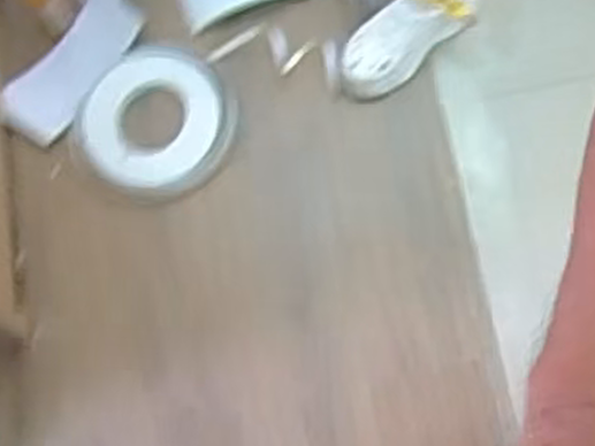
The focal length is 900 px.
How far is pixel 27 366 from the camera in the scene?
1.335m

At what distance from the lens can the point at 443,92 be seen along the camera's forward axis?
1.427m

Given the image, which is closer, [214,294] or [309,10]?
[214,294]

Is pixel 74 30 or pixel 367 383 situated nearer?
pixel 367 383

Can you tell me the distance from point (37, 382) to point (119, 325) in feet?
0.459

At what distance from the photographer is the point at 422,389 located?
1322mm

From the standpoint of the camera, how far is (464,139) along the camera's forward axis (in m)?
1.413

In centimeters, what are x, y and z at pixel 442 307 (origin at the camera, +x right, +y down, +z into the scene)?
(22.2, 12.9, 136.5)

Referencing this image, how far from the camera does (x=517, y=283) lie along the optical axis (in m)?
1.356

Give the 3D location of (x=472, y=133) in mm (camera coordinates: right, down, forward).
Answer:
(273, -139, 1407)

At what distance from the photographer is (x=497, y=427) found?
1.293m

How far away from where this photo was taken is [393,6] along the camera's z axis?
4.762ft

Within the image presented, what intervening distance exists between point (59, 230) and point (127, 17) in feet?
1.168

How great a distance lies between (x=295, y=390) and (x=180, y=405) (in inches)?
6.64

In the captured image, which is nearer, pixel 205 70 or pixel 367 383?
pixel 367 383

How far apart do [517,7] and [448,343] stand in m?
0.538

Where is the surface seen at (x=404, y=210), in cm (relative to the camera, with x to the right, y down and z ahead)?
(17.1, -1.9, 143.6)

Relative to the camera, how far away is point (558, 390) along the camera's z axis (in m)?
0.309

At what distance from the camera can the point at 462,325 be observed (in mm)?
1346

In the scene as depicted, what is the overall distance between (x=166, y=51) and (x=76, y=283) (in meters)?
0.407

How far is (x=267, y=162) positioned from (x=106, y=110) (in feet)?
0.872
